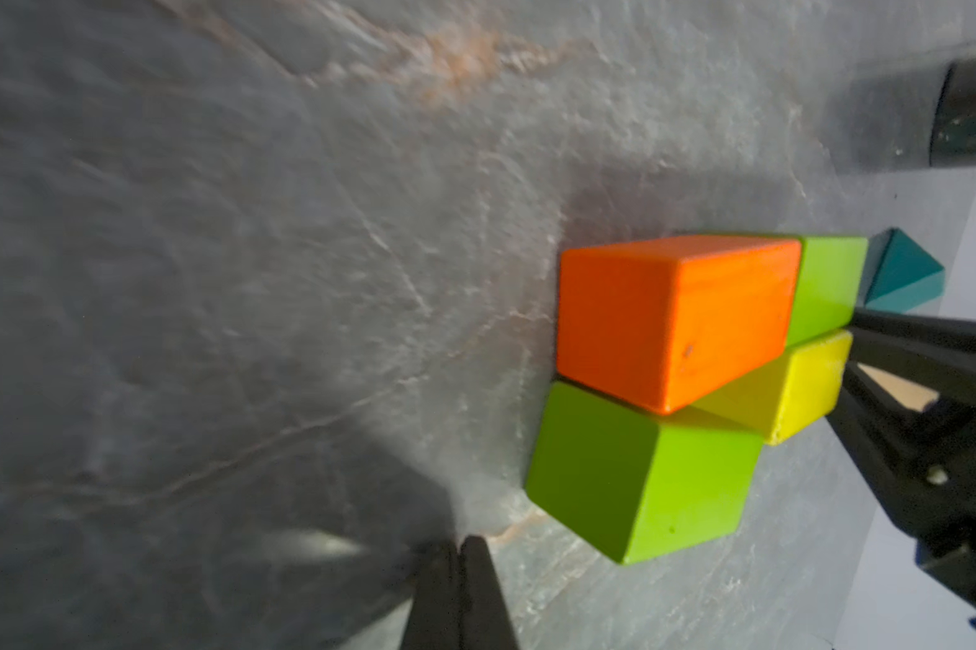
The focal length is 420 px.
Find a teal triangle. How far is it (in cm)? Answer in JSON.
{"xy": [906, 267], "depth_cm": 26.3}
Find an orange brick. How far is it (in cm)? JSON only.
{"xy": [673, 308], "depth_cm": 7.8}
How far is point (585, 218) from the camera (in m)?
0.103
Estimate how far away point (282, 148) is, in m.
0.063
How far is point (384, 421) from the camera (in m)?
0.082
